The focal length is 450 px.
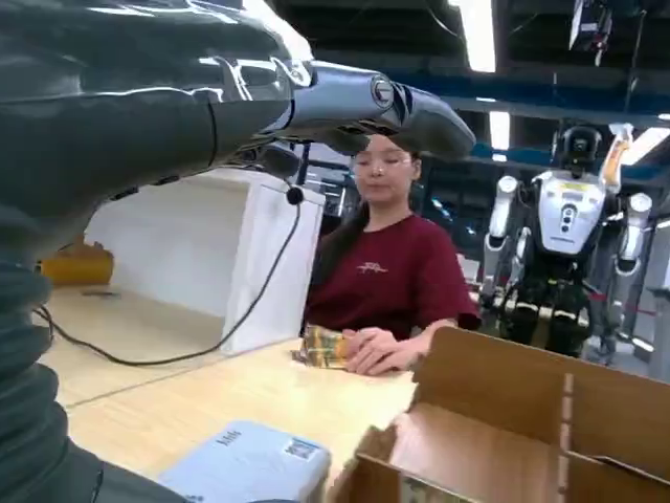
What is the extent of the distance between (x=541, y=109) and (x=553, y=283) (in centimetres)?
226.2

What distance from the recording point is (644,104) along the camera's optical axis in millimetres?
3473

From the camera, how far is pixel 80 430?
0.350 meters

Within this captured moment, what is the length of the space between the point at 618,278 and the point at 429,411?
1.878 meters

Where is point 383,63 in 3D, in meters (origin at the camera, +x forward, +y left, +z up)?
(3.928, -0.432, 1.654)

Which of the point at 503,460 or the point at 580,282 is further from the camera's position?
the point at 580,282

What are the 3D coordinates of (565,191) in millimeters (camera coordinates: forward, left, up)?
(1857, -985, 257)

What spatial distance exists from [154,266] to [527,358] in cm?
73.5

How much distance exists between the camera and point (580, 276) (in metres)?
1.923

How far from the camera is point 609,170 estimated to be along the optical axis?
1.821m

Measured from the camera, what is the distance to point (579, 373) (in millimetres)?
288

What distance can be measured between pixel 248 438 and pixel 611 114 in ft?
13.407

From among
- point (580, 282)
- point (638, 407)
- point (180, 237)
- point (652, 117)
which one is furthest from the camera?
point (652, 117)

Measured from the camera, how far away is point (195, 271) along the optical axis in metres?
0.828

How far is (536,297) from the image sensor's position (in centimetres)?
199.1

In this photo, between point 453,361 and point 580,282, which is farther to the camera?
point 580,282

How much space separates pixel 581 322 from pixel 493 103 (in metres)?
2.429

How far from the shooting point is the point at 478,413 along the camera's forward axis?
0.314 m

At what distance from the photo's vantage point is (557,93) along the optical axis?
360.0 cm

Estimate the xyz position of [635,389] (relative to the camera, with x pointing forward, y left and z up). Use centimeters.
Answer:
(27.4, -19.3, -8.8)

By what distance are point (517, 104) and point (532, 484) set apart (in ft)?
12.938

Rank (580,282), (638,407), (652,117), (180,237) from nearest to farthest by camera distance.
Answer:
(638,407), (180,237), (580,282), (652,117)

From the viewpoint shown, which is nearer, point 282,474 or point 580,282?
point 282,474
